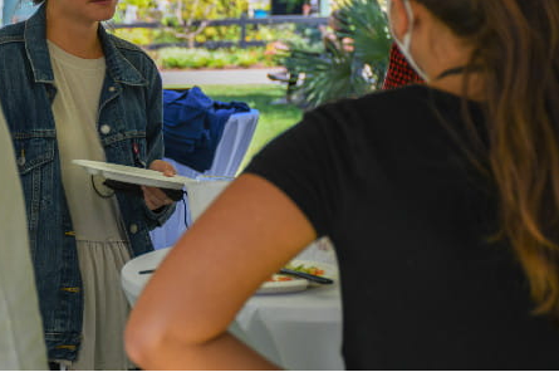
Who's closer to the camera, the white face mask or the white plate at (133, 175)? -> The white face mask
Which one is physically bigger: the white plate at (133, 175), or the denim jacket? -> The denim jacket
